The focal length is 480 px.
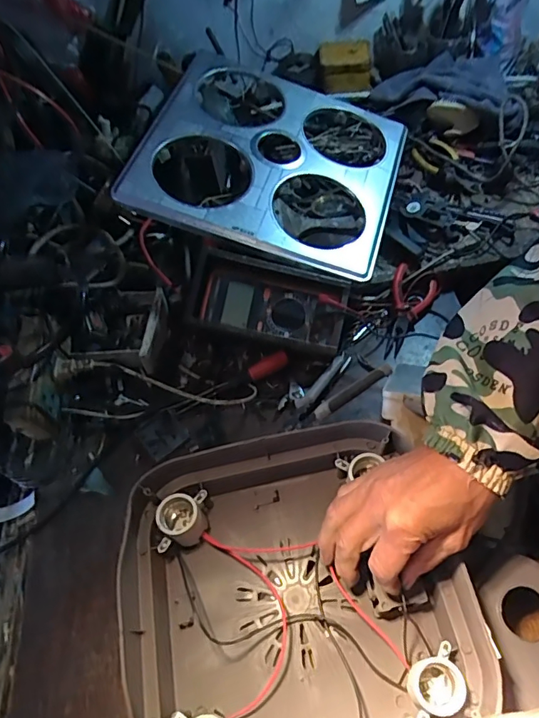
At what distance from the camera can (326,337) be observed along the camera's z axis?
2.100 ft

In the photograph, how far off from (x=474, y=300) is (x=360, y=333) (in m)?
0.307

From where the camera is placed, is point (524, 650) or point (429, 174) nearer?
point (524, 650)

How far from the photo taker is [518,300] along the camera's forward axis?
34.6 centimetres

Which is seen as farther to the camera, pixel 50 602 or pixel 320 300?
pixel 320 300

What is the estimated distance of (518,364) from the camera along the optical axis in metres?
0.322

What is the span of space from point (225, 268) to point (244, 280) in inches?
1.13

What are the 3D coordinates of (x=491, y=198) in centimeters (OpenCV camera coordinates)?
(37.6, -26.7, 82.8)

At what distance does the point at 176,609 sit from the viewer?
406 millimetres

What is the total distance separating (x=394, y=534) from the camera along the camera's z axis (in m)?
0.313

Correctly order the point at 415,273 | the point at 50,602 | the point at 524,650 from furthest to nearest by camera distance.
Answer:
1. the point at 415,273
2. the point at 50,602
3. the point at 524,650

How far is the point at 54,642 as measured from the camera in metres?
0.479

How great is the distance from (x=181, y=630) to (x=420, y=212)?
673mm

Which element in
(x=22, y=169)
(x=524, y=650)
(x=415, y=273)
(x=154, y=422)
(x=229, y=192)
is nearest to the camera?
(x=524, y=650)

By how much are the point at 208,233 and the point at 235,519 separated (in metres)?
0.389

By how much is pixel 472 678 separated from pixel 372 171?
2.238ft

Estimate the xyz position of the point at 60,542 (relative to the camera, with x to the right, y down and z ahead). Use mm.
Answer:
(-237, 210, 550)

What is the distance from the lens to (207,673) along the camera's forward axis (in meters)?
0.374

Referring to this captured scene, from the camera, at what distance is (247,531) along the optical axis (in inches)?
17.26

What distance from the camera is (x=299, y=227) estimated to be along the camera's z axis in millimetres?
725

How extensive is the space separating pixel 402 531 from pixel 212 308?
41.1cm

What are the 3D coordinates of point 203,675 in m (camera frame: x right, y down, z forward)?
(-0.054, 0.258, 0.373)

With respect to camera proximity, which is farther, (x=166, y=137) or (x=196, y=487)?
(x=166, y=137)
